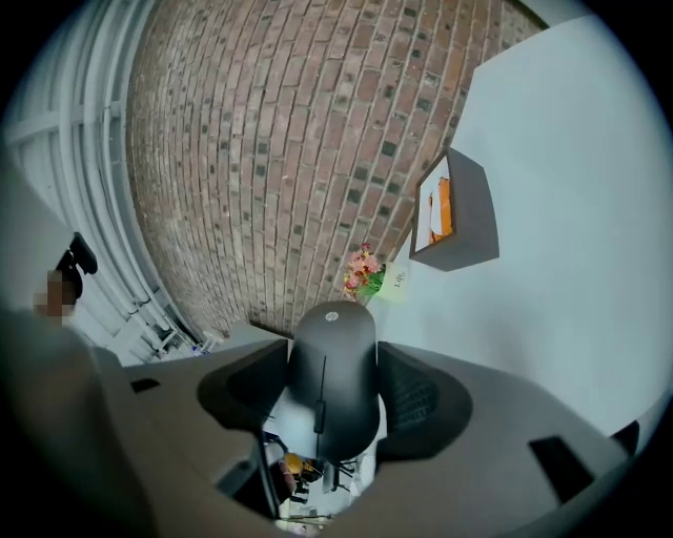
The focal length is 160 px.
**Question:** Estimate depth: the spot at [239, 248].
**Answer:** Roughly 723 millimeters.

**Question:** depth from camera for the black computer mouse at [333, 378]
**Answer:** Roughly 70 millimeters.

**Question:** Between the spot at [421, 251] and the spot at [426, 337], which is at greater depth?
**Answer:** The spot at [426, 337].

